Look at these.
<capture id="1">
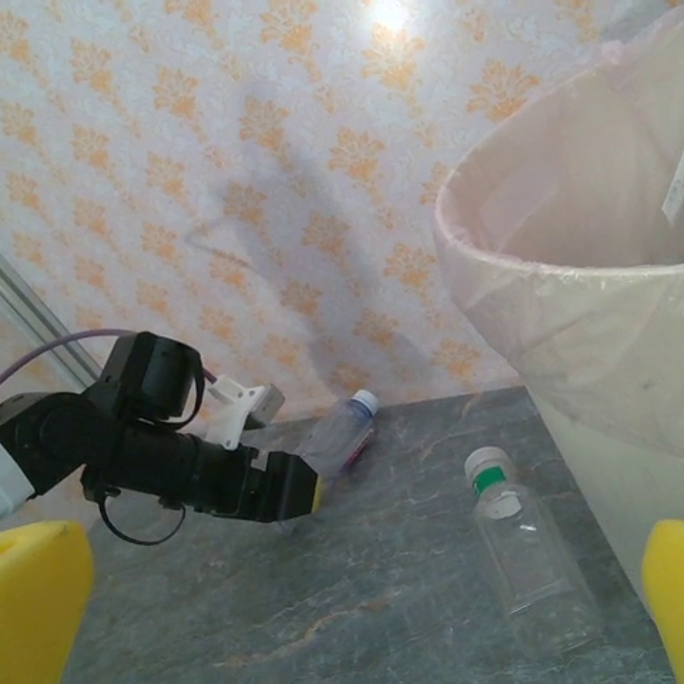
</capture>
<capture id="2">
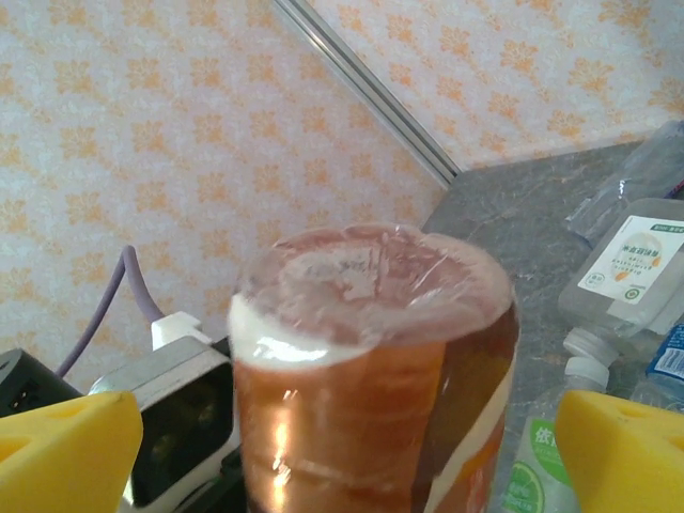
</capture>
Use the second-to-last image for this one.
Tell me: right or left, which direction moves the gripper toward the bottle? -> right
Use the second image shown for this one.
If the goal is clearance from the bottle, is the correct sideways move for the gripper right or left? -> left
